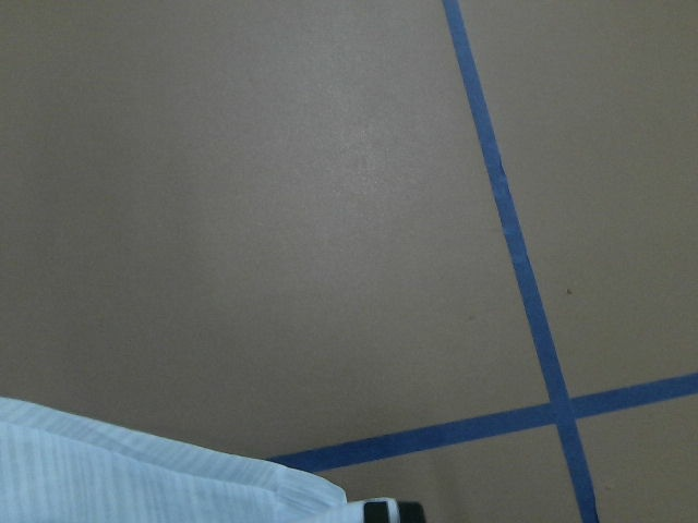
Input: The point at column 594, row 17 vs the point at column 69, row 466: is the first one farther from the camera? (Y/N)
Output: Y
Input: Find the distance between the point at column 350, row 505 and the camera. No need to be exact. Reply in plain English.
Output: The distance from the camera to the point at column 350, row 505 is 220 millimeters.
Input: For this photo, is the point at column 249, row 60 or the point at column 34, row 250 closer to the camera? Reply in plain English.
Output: Of the point at column 249, row 60 and the point at column 34, row 250, nearest the camera position is the point at column 34, row 250.
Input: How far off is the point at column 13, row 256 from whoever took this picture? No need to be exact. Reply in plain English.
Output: The point at column 13, row 256 is at a depth of 244 millimeters.
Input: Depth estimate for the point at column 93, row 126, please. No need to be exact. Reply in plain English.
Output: The point at column 93, row 126 lies at roughly 268 millimeters from the camera.
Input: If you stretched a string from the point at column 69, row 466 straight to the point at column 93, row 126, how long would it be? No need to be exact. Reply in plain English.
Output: Measured point to point, the point at column 69, row 466 and the point at column 93, row 126 are 169 millimeters apart.
